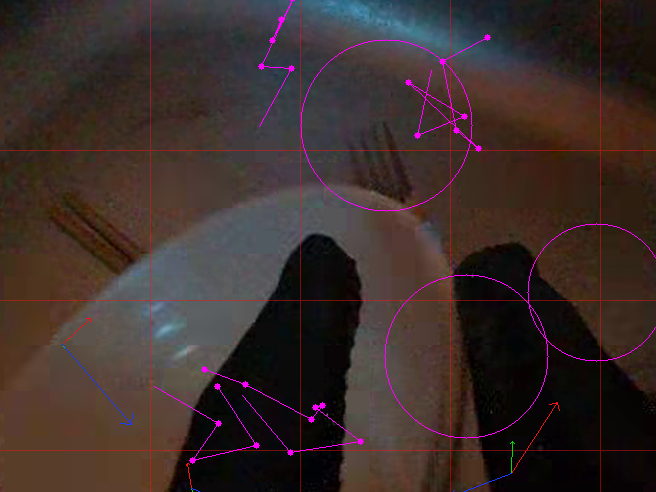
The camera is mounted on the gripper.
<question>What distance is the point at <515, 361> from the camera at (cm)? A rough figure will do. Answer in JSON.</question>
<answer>{"estimate_cm": 7}</answer>
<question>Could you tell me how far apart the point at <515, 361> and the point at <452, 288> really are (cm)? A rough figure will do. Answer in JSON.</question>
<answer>{"estimate_cm": 3}</answer>
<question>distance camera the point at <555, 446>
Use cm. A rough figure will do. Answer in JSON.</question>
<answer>{"estimate_cm": 6}</answer>
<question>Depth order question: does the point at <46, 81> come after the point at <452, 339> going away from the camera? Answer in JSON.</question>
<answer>{"estimate": true}</answer>
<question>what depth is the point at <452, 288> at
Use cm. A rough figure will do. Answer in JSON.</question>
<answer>{"estimate_cm": 10}</answer>
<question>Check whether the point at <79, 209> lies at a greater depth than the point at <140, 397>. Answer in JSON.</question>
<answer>{"estimate": true}</answer>
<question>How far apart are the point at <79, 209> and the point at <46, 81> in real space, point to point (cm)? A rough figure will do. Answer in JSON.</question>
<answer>{"estimate_cm": 6}</answer>
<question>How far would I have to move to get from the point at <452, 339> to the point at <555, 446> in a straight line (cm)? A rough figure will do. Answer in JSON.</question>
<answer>{"estimate_cm": 4}</answer>
